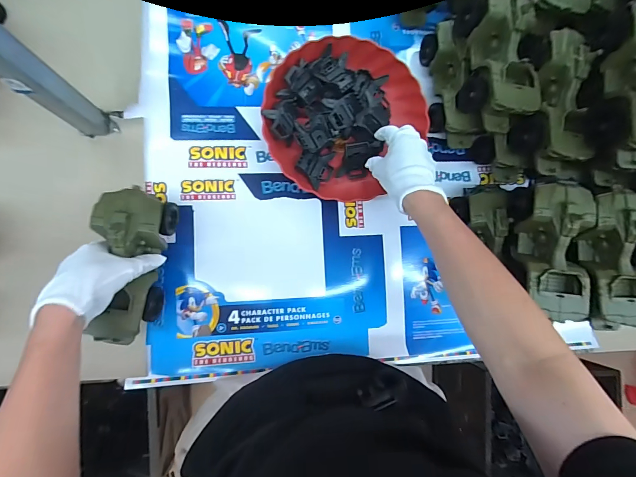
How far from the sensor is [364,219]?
1.737ft

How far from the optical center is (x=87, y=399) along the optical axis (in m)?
0.921

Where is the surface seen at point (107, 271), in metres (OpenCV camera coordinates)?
(-0.227, 0.036, 0.360)

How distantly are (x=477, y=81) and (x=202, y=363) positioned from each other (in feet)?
1.812

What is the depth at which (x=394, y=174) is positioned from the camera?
41.7 centimetres

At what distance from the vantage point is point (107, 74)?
478mm

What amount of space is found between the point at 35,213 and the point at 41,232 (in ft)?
0.093

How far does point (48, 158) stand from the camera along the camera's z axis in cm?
47.9

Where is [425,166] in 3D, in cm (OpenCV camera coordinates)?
(13.4, -9.0, 41.9)

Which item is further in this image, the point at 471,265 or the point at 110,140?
the point at 110,140

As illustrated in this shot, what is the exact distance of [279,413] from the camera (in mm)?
316

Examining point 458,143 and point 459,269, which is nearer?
point 459,269

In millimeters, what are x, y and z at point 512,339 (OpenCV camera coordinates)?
(176, 92, 302)

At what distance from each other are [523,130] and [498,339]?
0.319m

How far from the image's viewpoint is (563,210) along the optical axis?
41.4cm

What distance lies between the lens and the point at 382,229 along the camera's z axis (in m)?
0.529

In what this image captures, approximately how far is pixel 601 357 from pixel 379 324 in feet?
4.486

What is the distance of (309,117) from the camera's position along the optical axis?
20.12 inches

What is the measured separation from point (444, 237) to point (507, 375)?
0.469ft

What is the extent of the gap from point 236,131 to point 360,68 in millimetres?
218

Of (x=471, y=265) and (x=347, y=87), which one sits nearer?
(x=471, y=265)
